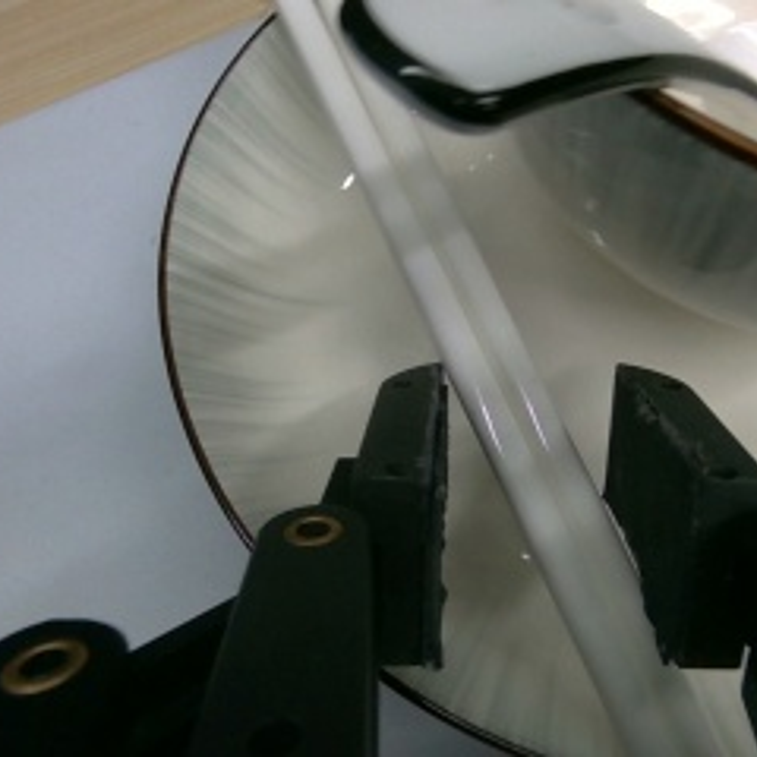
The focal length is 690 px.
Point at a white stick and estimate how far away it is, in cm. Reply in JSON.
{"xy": [663, 727], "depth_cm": 7.6}
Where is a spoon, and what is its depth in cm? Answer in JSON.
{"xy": [490, 58], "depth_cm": 5.0}
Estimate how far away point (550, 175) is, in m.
0.097
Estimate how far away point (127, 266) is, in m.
0.150
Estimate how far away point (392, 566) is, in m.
0.070
